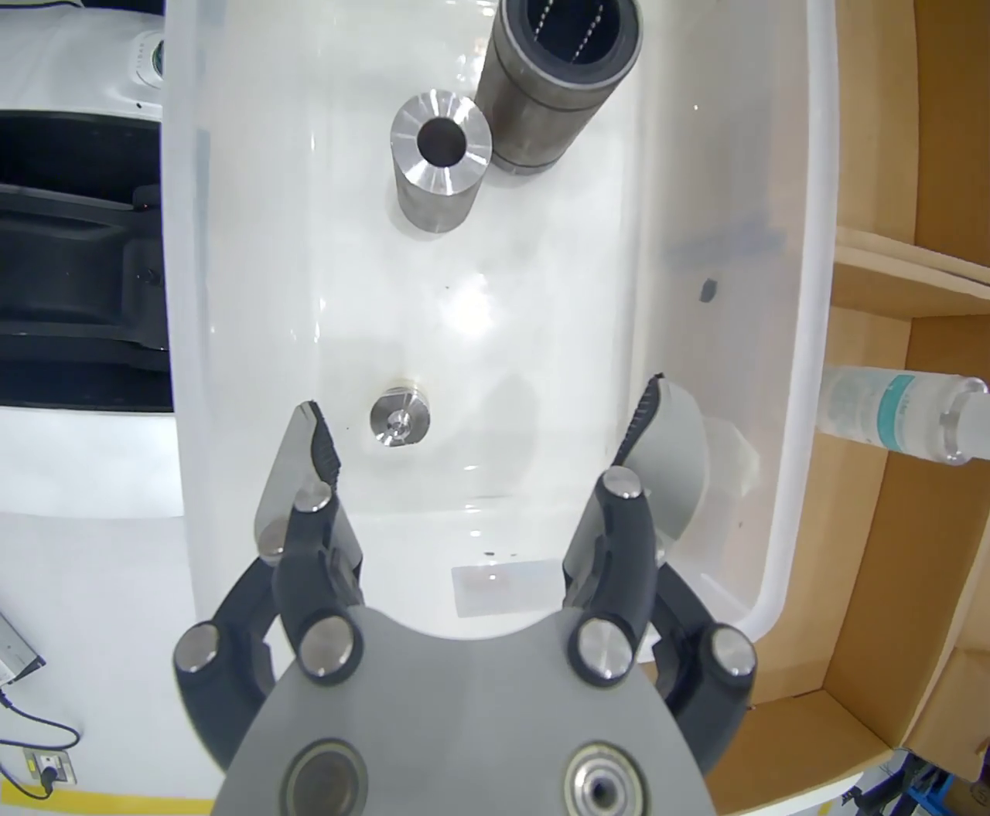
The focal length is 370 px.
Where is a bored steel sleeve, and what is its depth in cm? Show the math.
Position in the image: (441, 158)
Endpoints: (393, 166), (491, 153)
Size in pixels = √((491 − 393)² + (166 − 153)²) = 99 px
True size ≈ 3.7 cm
Depth = focal length × true size / size in pixels = 370 × 3.7 / 99 = 13.8 cm
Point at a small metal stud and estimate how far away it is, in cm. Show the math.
Position in the image: (398, 418)
Endpoints: (370, 420), (429, 412)
Size in pixels = √((429 − 370)² + (420 − 412)²) = 60 px
True size ≈ 2.6 cm
Depth = focal length × true size / size in pixels = 370 × 2.6 / 60 = 16.0 cm
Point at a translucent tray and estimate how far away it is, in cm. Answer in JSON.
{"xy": [804, 232], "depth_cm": 11.1}
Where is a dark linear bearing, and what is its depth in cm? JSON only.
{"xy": [557, 77], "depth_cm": 12.0}
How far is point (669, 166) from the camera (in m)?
0.18
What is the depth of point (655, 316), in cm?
19.3
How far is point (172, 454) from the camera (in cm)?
41.5
